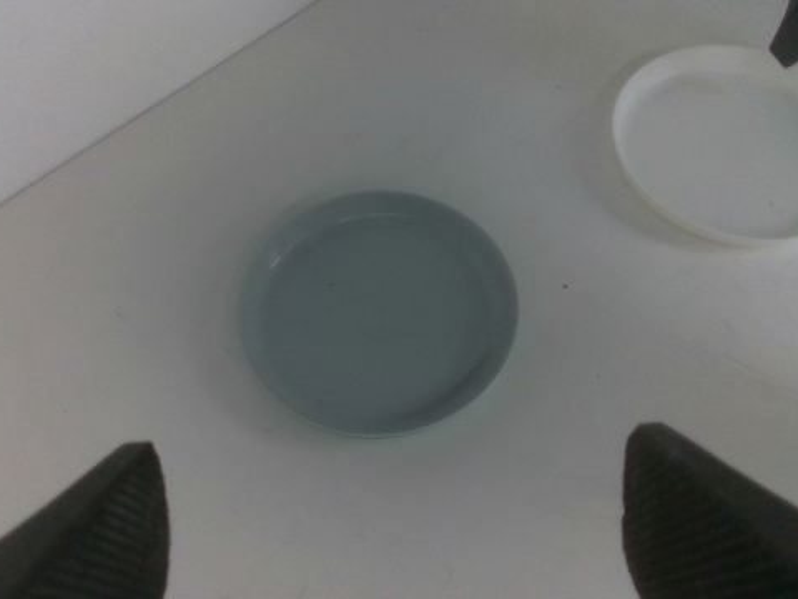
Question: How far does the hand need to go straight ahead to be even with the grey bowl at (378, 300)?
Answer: Estimated 39.6cm.

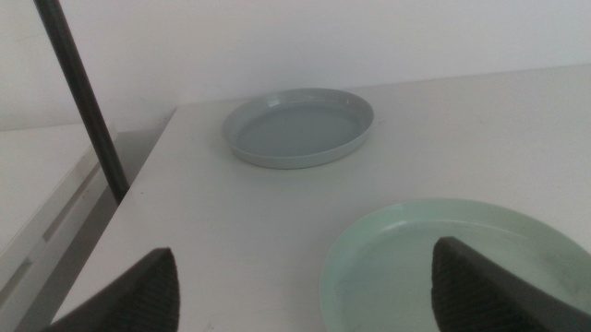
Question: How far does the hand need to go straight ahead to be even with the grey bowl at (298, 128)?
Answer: Estimated 42.3cm.

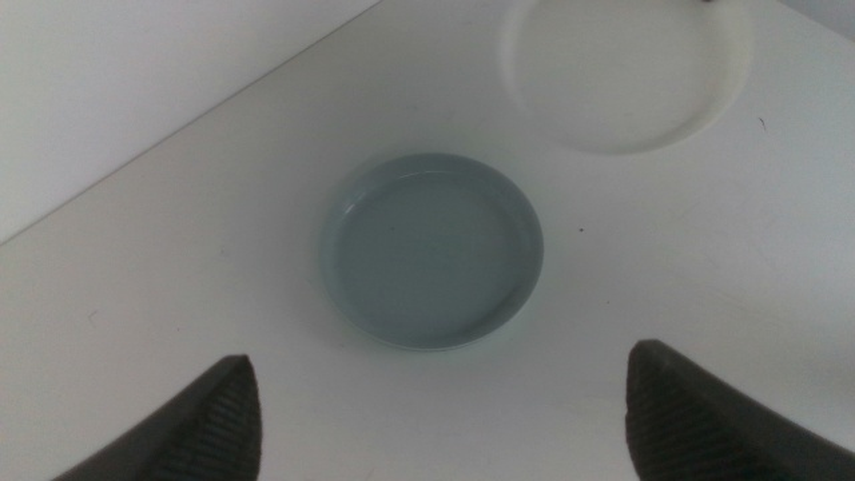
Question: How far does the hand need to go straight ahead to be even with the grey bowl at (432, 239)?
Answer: Estimated 39.7cm.

